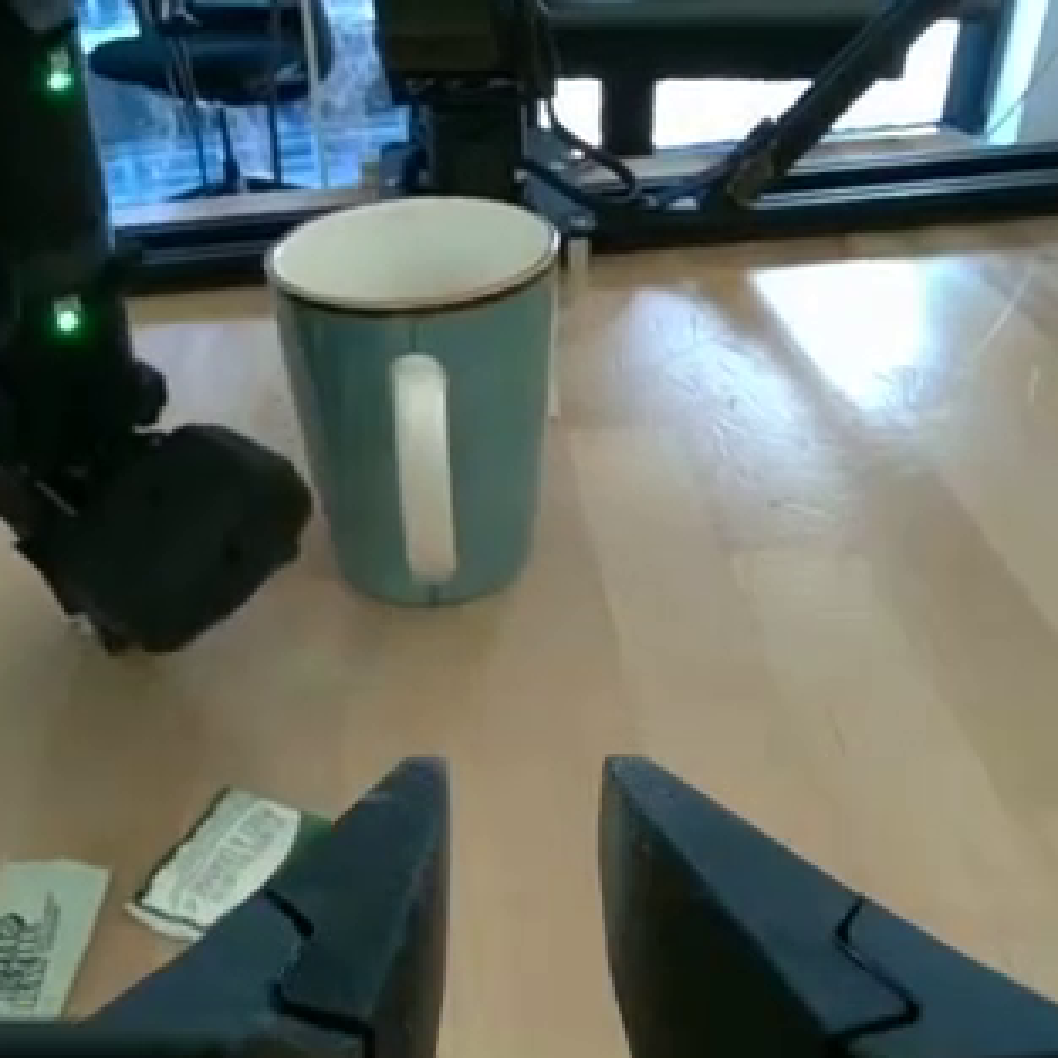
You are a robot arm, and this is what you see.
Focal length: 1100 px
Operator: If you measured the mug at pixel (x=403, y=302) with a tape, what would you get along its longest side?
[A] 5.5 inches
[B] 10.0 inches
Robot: A
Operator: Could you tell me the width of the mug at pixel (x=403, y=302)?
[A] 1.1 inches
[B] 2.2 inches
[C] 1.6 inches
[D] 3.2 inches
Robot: D
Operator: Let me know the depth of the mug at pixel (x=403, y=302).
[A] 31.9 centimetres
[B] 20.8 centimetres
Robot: A
